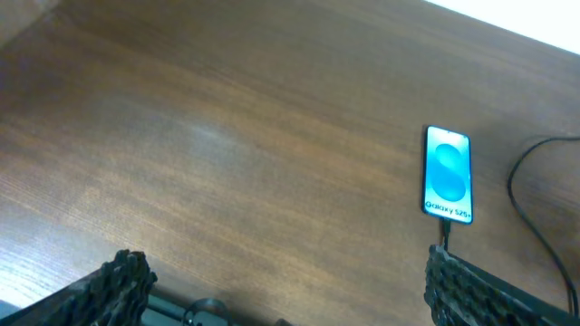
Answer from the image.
Prompt: So is the phone at pixel x=448, y=193 left of the fingers, or right of them? Format: JSON
Response: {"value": "right"}

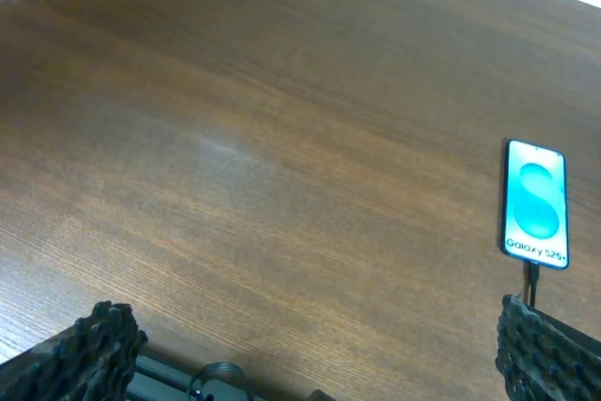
Prompt: So is the phone at pixel x=535, y=217 left of the fingers, or right of them? Format: JSON
Response: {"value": "right"}

